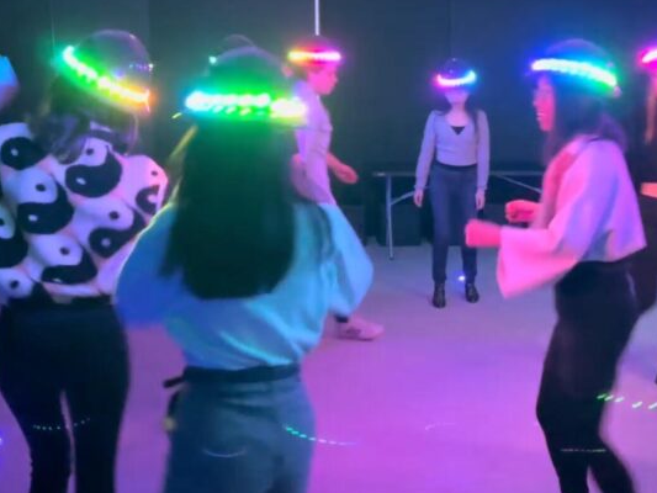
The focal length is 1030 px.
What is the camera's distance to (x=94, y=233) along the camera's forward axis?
2.46 meters

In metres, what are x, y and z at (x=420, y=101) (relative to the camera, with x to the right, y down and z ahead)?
(0.82, -1.29, 9.10)

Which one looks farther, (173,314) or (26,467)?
(26,467)

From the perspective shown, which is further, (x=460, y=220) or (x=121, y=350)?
(x=460, y=220)

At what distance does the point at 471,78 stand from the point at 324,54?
4.80 feet

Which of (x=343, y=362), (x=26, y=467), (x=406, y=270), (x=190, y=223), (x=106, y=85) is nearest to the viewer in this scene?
(x=190, y=223)

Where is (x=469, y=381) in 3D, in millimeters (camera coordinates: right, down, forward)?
(688, 662, 5008)

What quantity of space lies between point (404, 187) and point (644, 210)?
467 cm

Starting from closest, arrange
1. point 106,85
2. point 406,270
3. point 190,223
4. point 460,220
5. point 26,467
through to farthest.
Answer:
point 190,223 → point 106,85 → point 26,467 → point 460,220 → point 406,270

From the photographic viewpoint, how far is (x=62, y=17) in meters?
7.39

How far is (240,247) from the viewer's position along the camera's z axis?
185 cm

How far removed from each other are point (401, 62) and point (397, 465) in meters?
5.65

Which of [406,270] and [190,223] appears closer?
[190,223]

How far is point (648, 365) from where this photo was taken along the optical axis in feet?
17.2

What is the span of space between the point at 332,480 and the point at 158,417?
3.53 ft

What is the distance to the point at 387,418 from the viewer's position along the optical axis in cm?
450

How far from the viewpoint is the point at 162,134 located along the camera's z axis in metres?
8.63

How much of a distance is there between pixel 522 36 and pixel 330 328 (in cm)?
406

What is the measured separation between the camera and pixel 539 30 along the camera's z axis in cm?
896

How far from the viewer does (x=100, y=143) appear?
2.46 meters

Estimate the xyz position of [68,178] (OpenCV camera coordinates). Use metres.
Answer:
(-0.58, -0.15, 2.41)

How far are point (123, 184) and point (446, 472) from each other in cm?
195

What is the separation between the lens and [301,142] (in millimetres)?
4852
